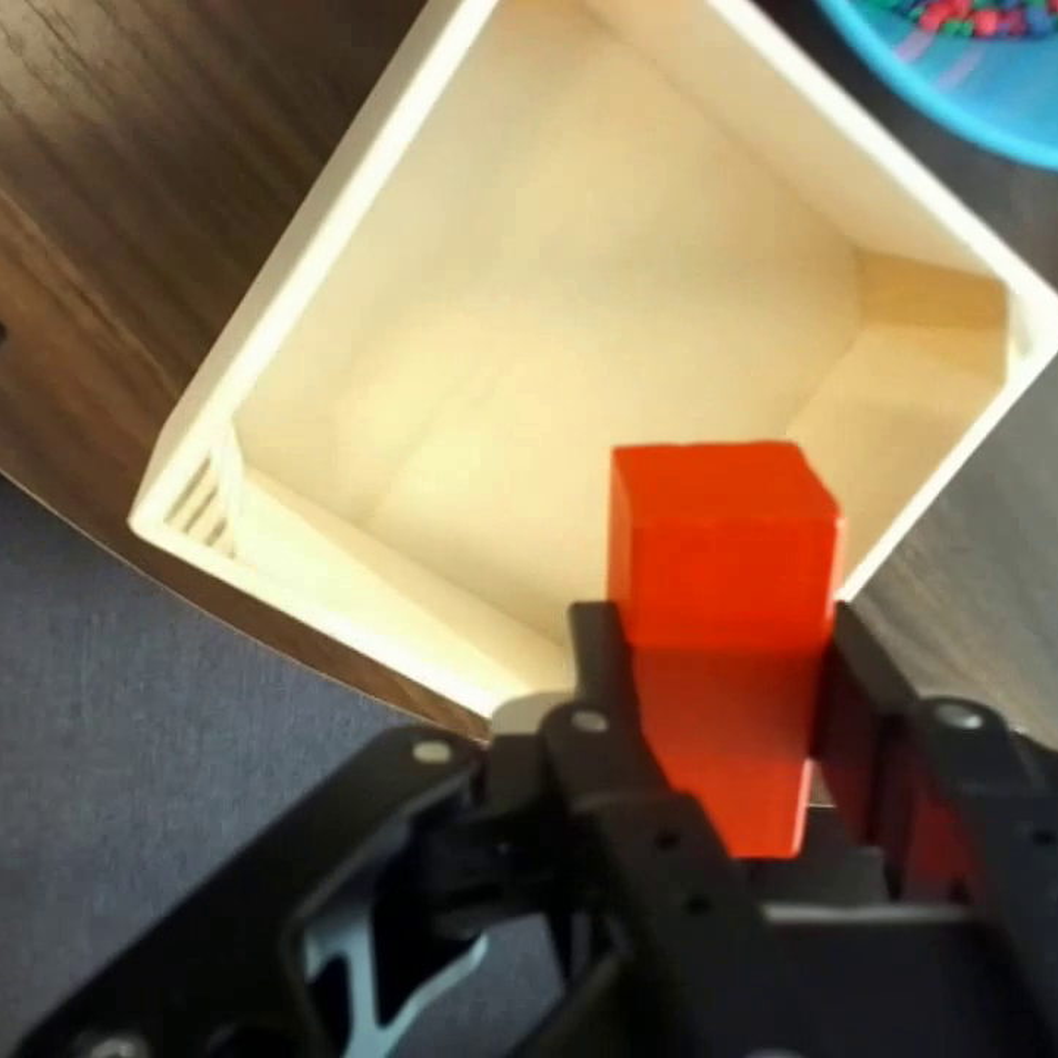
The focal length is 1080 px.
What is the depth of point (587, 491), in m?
0.27
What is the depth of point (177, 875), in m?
0.99
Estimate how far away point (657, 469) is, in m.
0.16
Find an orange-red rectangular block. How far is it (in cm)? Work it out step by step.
Pixel: (729, 551)
Edges: (626, 646), (824, 652)
Apparent size = sqrt((824 - 626)**2 + (652 - 646)**2) = 198 px
Real size ~ 2.8 cm
Distance = focal length * real size / apparent size = 1080 * 2.8 / 198 = 15.3 cm
